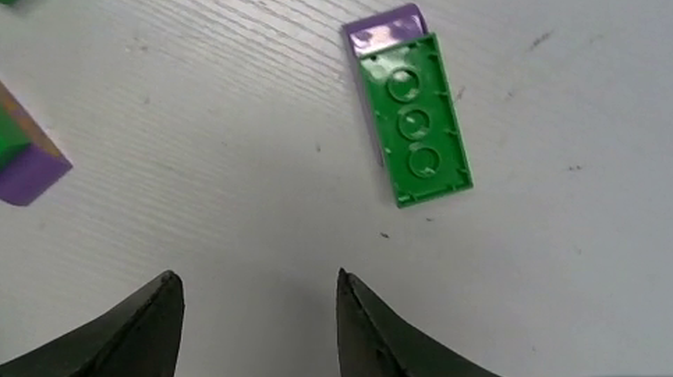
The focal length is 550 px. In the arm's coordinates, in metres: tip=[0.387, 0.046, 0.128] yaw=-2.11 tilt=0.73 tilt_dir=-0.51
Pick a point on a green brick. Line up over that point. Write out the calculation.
Green brick: pixel (407, 86)
Going straight down, the gripper lands at: (275, 220)
Error right in the image: about 0.054 m
Error up in the image: about 0.060 m
Image right, in the arm's axes = (cos(yaw), sin(yaw)) = (cos(-2.11), sin(-2.11)) = (-0.513, -0.858)
Image up, in the arm's axes = (-sin(yaw), cos(yaw)) = (0.858, -0.513)
Move = error right * image right + error up * image up = 0.054 * (-0.513, -0.858) + 0.060 * (0.858, -0.513) = (0.024, -0.077) m
Target = tip + move = (0.387, 0.046) + (0.024, -0.077) = (0.411, -0.031) m
Distance to move = sqrt(0.024^2 + (-0.077)^2) = 0.081 m
Already lined up (within 0.02 m)? 0.081 >= 0.02, so no
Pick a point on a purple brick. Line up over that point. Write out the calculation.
Purple brick: pixel (41, 163)
Going straight down, the gripper lands at: (275, 220)
Error right in the image: about -0.106 m
Error up in the image: about 0.027 m
Image right, in the arm's axes = (cos(yaw), sin(yaw)) = (cos(-2.11), sin(-2.11)) = (-0.513, -0.858)
Image up, in the arm's axes = (-sin(yaw), cos(yaw)) = (0.858, -0.513)
Move = error right * image right + error up * image up = -0.106 * (-0.513, -0.858) + 0.027 * (0.858, -0.513) = (0.078, 0.077) m
Target = tip + move = (0.387, 0.046) + (0.078, 0.077) = (0.465, 0.123) m
Distance to move = sqrt(0.078^2 + 0.077^2) = 0.110 m
Already lined up (within 0.02 m)? 0.110 >= 0.02, so no
